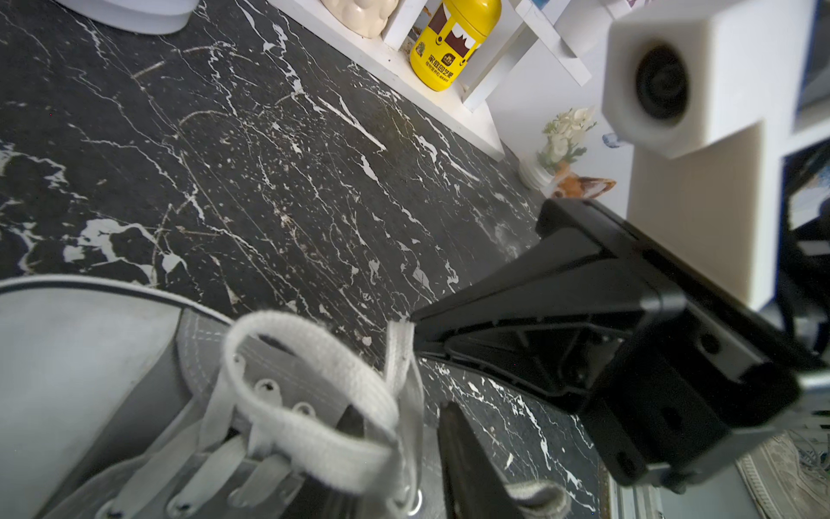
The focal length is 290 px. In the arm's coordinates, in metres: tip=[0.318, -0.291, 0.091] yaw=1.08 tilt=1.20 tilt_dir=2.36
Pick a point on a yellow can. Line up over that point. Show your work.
Yellow can: at (462, 22)
Going straight down, the gripper lands at: (311, 441)
Error right in the picture ≈ 0.068 m
Error up in the picture ≈ 0.401 m
Picture right, in the arm's axes = (cos(yaw), sin(yaw)) = (cos(1.08), sin(1.08)) = (0.471, 0.882)
Picture up, in the arm's axes = (-sin(yaw), cos(yaw)) = (-0.882, 0.471)
Move = error right × picture right + error up × picture up = 0.068 × (0.471, 0.882) + 0.401 × (-0.882, 0.471) = (-0.322, 0.249) m
New position = tip + move = (0.318, -0.291) + (-0.322, 0.249) = (-0.004, -0.042) m
Distance to move = √((-0.322)² + 0.249²) = 0.407 m
Lined up to begin with (within 0.02 m)? 0.407 ≥ 0.02, so no
